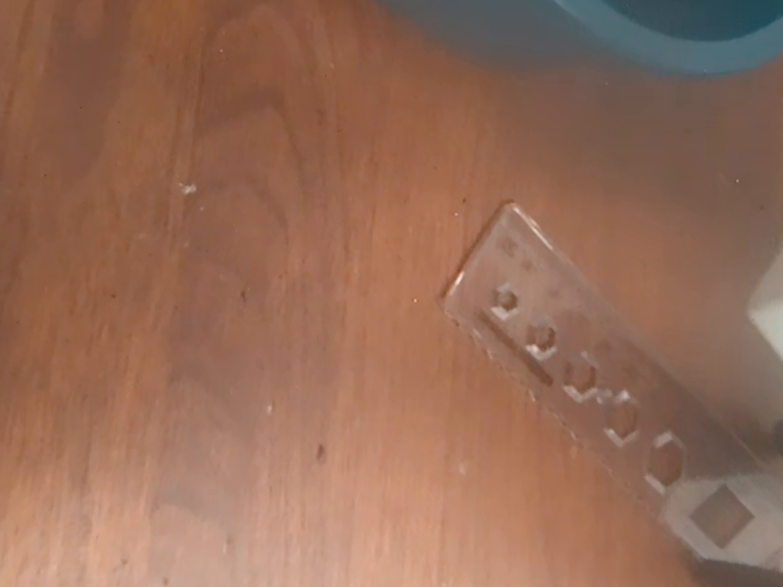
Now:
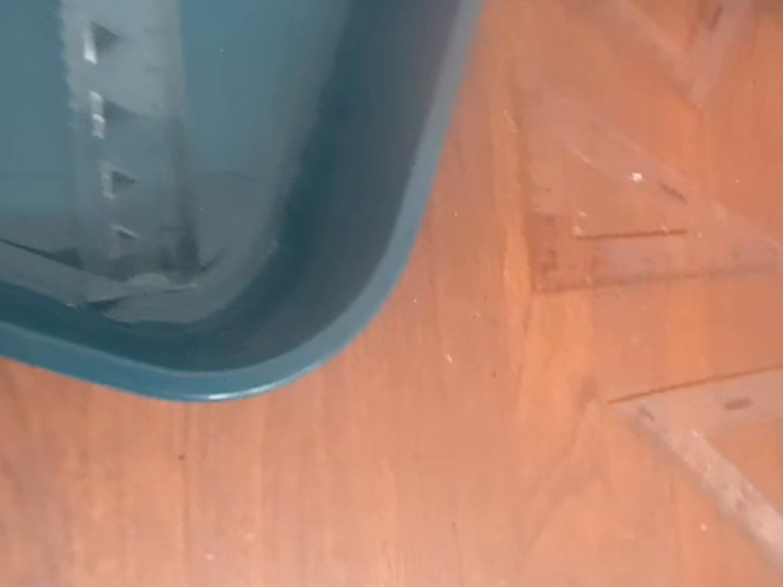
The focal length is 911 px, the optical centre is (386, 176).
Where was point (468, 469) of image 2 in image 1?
[725, 298]
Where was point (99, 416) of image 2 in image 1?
[394, 129]
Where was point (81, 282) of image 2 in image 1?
out of view
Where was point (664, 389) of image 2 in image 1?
out of view
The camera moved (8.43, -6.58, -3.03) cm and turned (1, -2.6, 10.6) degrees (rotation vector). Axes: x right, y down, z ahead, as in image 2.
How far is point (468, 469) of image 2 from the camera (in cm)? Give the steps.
In image 1: (725, 298)
Lens distortion: small, but non-square pixels can throw off triangulation
Depth by eye ~ 27.5 cm
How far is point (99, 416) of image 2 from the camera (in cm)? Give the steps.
In image 1: (394, 129)
Lens distortion: small, but non-square pixels can throw off triangulation
Depth by eye ~ 23.7 cm
